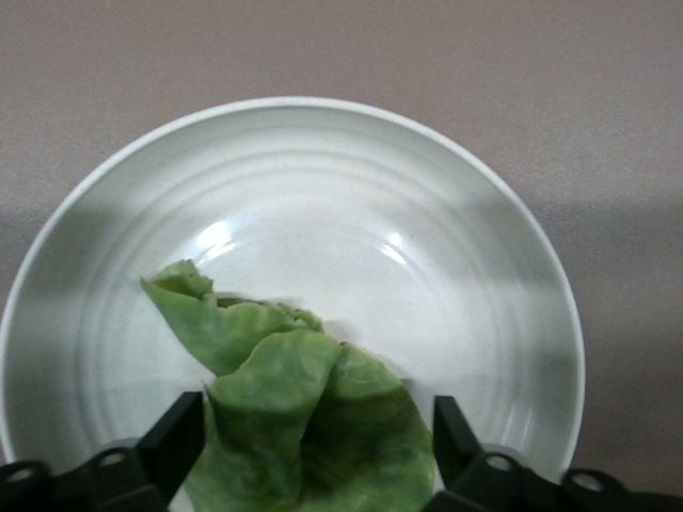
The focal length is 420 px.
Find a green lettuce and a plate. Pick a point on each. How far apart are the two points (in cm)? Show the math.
Green lettuce: at (314, 429), depth ≈ 14.9 cm
Plate: at (337, 208), depth ≈ 15.1 cm
Difference in the image plane ≈ 8.0 cm
Depth difference = 15.1 - 14.9 = 0.2 cm
Total distance = √(difference in the image plane² + depth difference²) = √(8.0² + 0.2²) = 8.0 cm
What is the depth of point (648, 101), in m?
0.160
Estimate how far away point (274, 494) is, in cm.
14.1
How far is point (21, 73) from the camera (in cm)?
14.8
